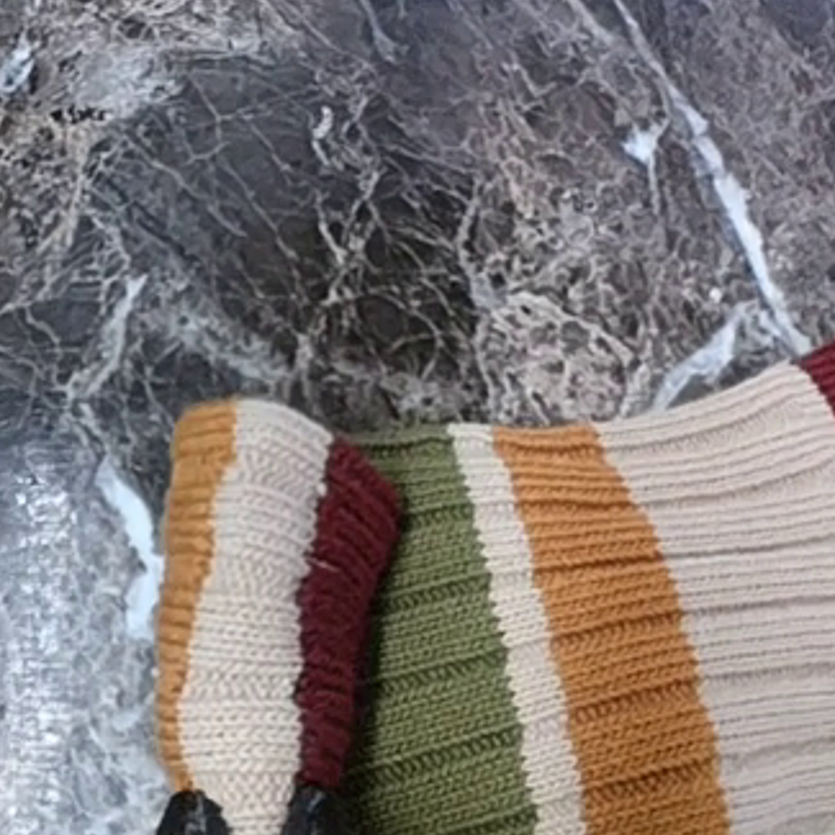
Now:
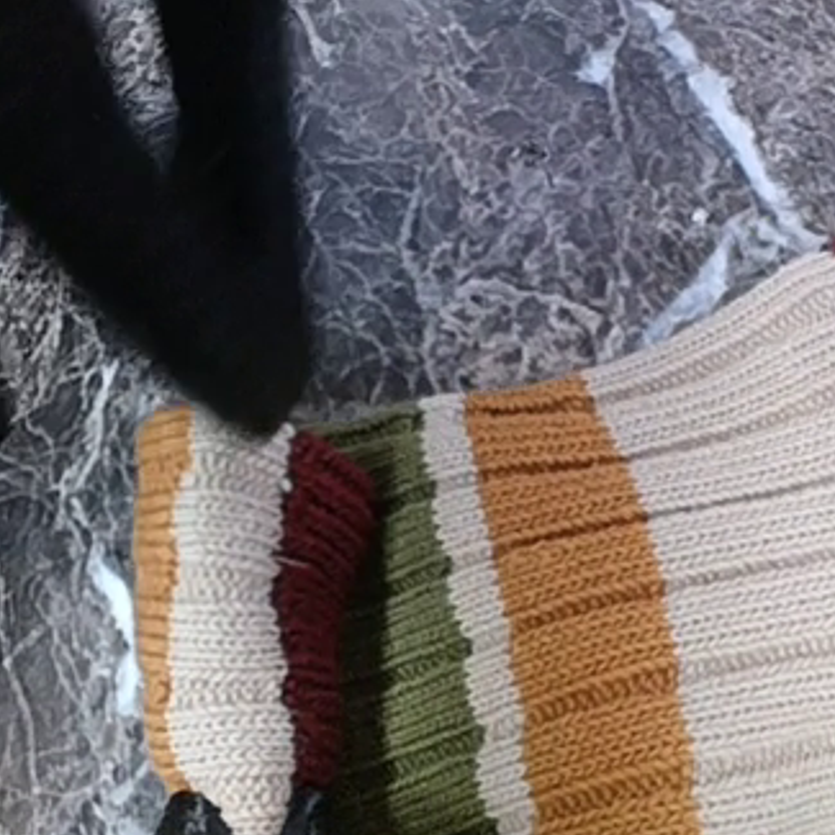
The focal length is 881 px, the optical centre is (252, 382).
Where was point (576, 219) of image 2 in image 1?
[616, 267]
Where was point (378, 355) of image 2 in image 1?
[432, 336]
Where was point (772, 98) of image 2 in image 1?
[778, 218]
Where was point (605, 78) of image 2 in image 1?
[647, 157]
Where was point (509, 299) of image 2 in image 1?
[555, 318]
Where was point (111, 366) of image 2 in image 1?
[138, 279]
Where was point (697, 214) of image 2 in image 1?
[714, 292]
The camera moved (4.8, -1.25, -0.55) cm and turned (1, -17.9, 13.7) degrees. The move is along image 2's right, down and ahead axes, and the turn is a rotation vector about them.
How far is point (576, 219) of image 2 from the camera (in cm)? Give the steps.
Match in image 1: (616, 267)
Lens distortion: too large to triangulate
Depth by eye: about 12.0 cm
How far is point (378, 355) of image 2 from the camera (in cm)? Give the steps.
Match in image 1: (432, 336)
Lens distortion: small
With the camera's turn undone = (432, 336) rotated by (-1, 17.9, -13.7) degrees = (729, 265)
Shift in x = 729 - 378 = 351 px
Pixels from centre = 729 - 252 = 477 px
Depth = (focal length * move right - pixels from centre * move ahead) / shift = (881 * 4.8 - 477 * (-0.55)) / 351 = (4228.8 - (-262.35)) / 351 = 4491.15 / 351 = 12.8 cm
